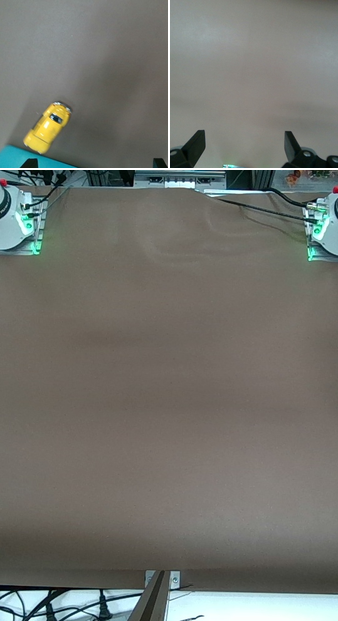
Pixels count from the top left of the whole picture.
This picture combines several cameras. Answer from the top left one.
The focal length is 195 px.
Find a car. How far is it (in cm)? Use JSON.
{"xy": [47, 127], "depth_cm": 36.4}
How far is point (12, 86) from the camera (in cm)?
36.4
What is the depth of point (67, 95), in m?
0.39
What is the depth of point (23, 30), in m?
0.35
